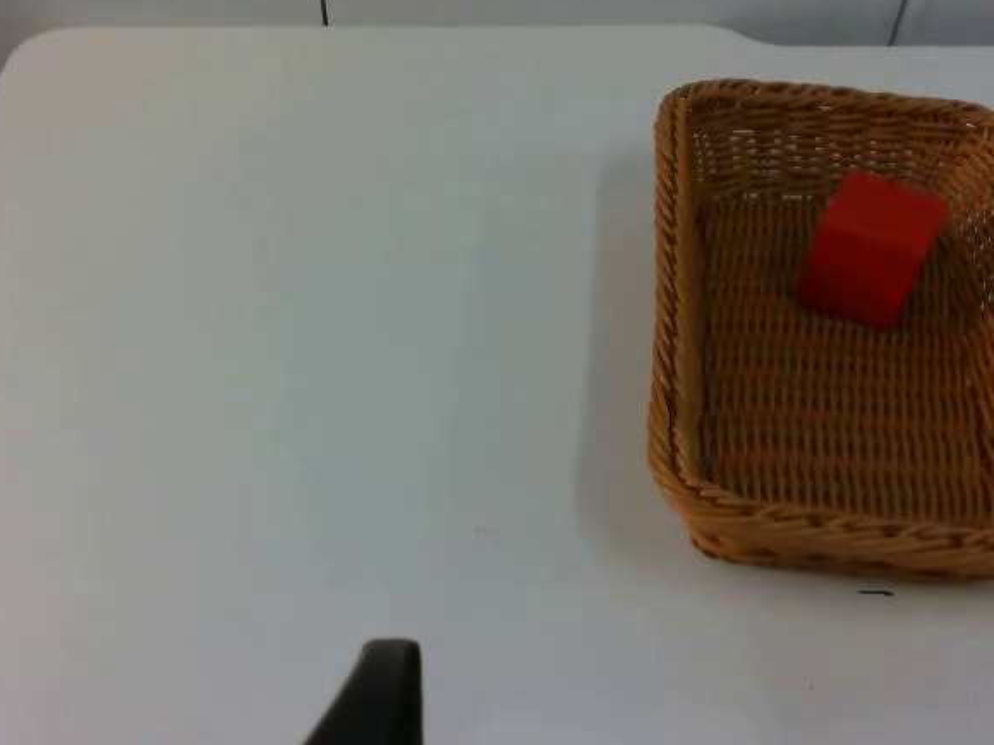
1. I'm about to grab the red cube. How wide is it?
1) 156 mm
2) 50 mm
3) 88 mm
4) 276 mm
2
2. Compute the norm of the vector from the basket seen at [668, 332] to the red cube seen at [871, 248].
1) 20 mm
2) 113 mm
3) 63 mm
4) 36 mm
2
